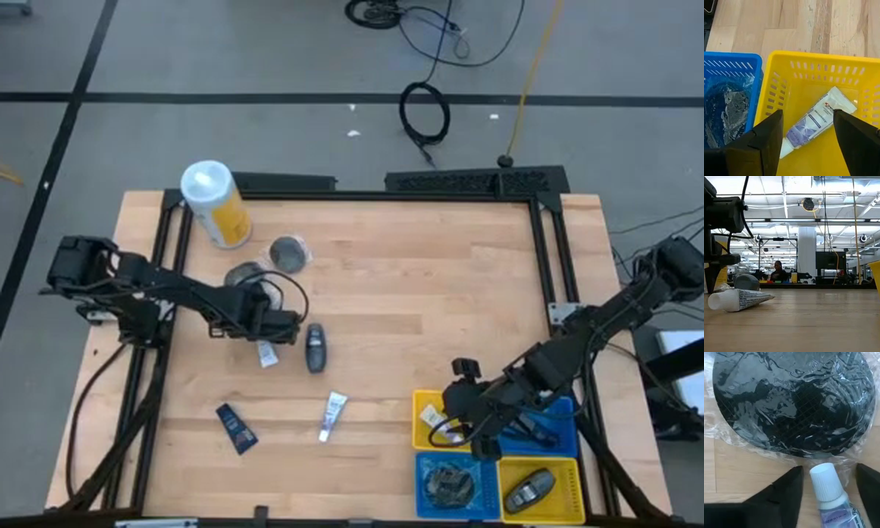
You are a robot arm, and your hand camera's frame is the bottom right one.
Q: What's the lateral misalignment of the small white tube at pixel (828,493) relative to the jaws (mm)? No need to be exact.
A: left: 2
